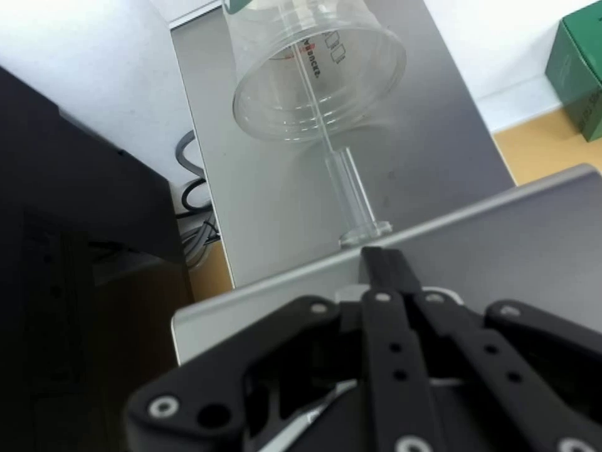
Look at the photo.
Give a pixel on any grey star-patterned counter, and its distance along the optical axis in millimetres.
Not in view.
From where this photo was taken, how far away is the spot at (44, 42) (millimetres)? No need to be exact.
361
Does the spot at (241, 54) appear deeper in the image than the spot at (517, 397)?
Yes.
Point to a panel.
(524, 251)
